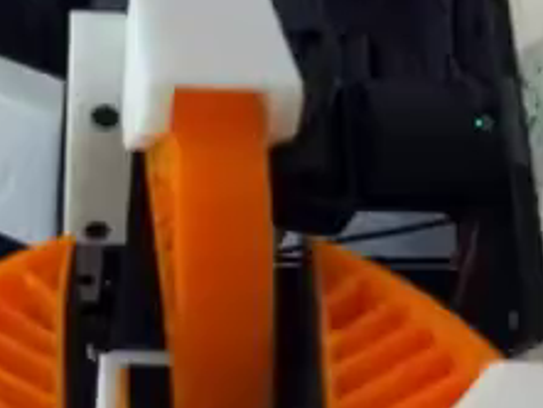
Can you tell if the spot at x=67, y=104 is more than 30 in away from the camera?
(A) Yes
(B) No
B
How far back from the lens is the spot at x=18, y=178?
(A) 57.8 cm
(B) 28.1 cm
B
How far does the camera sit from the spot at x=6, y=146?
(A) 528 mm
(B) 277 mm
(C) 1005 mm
B
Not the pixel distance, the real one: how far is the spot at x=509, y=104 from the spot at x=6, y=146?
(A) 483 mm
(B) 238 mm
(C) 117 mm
B
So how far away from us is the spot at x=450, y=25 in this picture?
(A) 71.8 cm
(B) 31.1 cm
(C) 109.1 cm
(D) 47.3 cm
D
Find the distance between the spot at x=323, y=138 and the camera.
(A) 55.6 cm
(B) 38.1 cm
B
